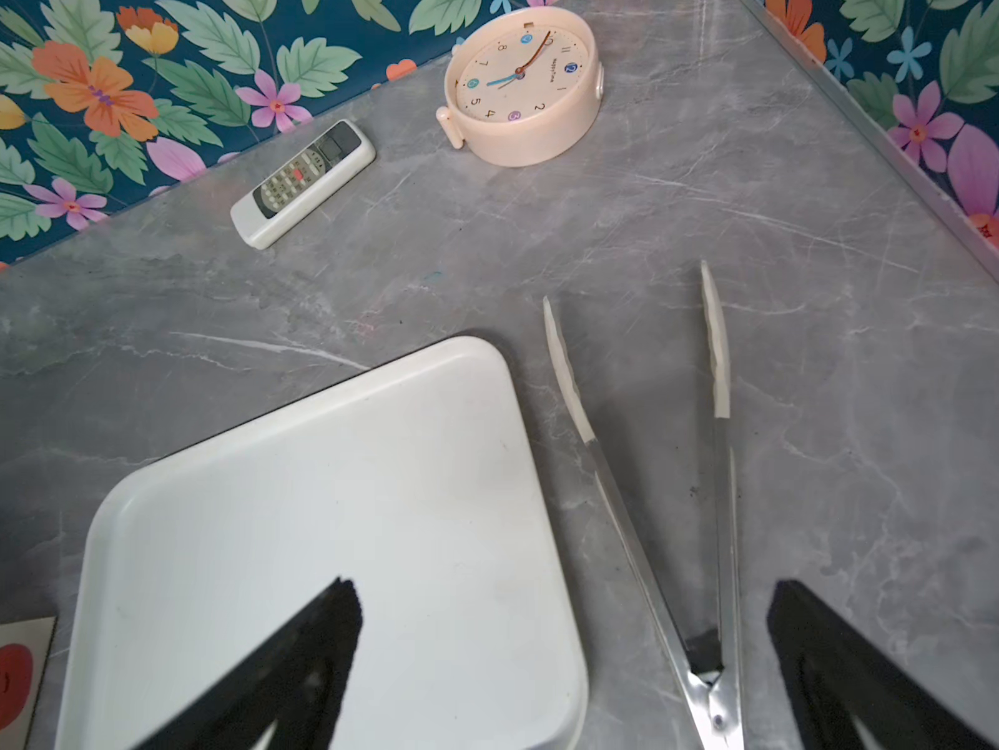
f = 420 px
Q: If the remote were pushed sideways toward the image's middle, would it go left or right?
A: right
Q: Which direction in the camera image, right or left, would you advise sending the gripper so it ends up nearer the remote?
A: left
